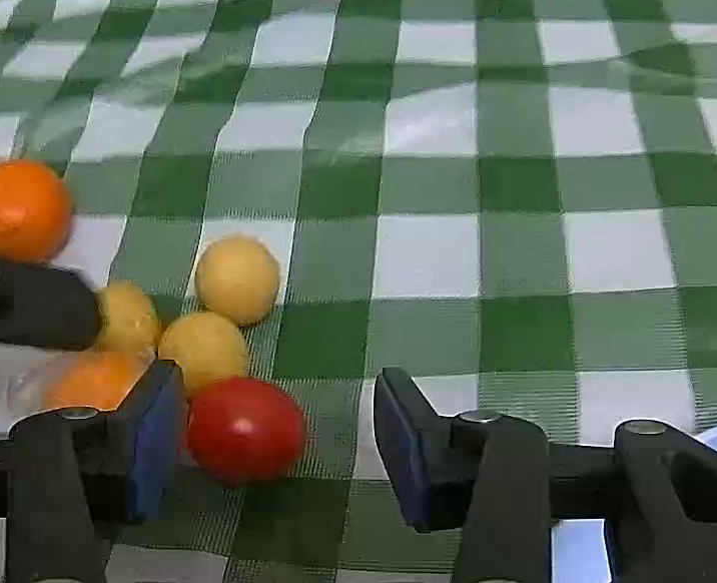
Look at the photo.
The distance from the camera to the spot at pixel x=528, y=536 is 3 inches.
The range from the camera to the spot at pixel x=331, y=552 is 7 inches.
The spot at pixel x=187, y=440 sits 8 inches from the camera.
